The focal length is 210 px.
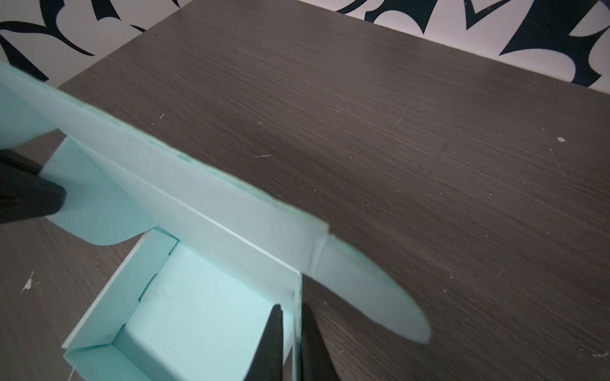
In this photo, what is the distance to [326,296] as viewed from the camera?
0.201 m

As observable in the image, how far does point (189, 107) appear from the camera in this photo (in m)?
0.340

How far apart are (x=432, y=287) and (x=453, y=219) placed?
0.073m

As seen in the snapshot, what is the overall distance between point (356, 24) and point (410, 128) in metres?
0.250

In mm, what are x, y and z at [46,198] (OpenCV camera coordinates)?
(-134, 3, 117)

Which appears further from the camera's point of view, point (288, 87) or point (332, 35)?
point (332, 35)

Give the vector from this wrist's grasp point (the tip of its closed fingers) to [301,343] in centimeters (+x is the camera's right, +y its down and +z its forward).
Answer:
(0.4, -0.4, -2.4)

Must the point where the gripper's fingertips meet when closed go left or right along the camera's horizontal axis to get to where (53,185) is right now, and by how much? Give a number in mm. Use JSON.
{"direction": "left", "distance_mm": 134}

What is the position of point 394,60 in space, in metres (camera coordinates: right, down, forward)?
(0.166, -0.200, 0.343)

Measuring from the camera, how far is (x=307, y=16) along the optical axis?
42.8 cm

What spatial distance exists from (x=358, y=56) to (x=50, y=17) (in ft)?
1.897

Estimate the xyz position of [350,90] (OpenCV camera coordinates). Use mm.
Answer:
(90, -145, 321)

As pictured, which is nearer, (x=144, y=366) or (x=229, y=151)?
(x=144, y=366)

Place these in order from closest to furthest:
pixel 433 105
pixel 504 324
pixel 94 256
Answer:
pixel 504 324 < pixel 94 256 < pixel 433 105

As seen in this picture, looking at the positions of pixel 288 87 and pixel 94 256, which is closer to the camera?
pixel 94 256

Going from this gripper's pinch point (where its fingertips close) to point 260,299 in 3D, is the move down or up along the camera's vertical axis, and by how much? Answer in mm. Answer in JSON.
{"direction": "down", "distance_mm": 46}

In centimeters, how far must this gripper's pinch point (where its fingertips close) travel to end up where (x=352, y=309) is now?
12.5

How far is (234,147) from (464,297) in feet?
0.964

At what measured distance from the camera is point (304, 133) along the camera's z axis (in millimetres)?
292

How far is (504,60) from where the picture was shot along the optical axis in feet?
1.132

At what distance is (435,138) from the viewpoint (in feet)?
0.883

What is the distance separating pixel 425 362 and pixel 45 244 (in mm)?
419

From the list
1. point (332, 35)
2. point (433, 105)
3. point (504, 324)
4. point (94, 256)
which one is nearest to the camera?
point (504, 324)

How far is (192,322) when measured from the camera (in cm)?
20.1

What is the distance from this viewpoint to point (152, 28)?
46.9 centimetres

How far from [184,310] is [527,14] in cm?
56.3

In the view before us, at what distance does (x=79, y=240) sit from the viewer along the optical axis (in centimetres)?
25.4
